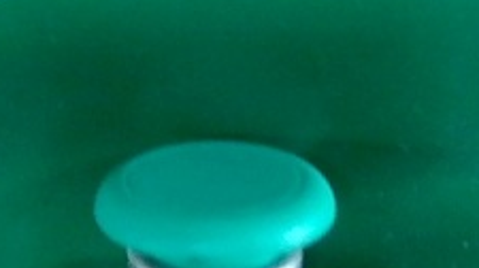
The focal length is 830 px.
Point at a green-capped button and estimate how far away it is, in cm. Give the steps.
Location: (218, 209)
Edge pixels: (96, 210), (335, 210)
Span in pixels = 335 - 96 = 239 px
Real span ≈ 3.8 cm
Depth = focal length · real span / span in pixels = 830 · 3.8 / 239 = 13.2 cm
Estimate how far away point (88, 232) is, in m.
0.15
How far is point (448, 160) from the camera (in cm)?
14.6
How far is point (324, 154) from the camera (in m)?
0.15
